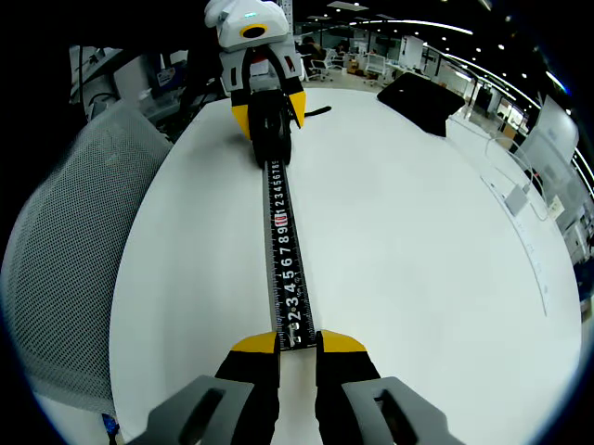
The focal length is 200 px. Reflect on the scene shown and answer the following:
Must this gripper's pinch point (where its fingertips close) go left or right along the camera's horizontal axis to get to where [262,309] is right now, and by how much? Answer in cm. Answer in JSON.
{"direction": "left", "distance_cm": 3.2}

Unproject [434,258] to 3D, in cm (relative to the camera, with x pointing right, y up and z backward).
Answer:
(12.6, -2.2, -15.2)

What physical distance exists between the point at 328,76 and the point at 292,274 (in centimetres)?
398.5

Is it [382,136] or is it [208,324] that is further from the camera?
[382,136]

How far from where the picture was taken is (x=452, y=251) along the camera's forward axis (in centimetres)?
15.5

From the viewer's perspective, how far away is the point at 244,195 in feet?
0.648

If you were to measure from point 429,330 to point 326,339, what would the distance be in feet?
0.315

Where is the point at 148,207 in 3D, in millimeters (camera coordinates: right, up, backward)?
(-194, 35, -196)

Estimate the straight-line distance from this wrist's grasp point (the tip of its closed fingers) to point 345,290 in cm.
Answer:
3.9

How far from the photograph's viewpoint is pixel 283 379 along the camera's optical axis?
10.6 cm

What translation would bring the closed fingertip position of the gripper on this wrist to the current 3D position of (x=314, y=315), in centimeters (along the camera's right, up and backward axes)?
(0.6, 0.3, -0.6)

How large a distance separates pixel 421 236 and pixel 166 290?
24.2 cm

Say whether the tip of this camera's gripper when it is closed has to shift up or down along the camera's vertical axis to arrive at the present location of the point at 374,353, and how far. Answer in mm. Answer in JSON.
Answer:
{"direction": "down", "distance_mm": 23}

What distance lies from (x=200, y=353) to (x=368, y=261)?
0.153m

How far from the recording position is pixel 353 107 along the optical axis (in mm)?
349

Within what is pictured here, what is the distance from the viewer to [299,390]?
100 mm

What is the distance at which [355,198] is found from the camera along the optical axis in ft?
0.629

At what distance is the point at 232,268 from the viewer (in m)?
0.152

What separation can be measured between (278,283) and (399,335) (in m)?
0.100

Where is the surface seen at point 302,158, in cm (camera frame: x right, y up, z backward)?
(0.2, 9.5, -23.1)

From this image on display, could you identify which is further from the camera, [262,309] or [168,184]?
[168,184]

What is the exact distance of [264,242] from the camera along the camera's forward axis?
16.5 centimetres

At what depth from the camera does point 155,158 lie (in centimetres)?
26.4

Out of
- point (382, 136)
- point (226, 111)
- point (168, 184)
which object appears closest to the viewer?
point (168, 184)

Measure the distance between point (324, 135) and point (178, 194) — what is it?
0.709ft

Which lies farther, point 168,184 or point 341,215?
point 168,184

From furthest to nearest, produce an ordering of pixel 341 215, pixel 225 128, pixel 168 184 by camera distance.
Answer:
pixel 225 128 → pixel 168 184 → pixel 341 215
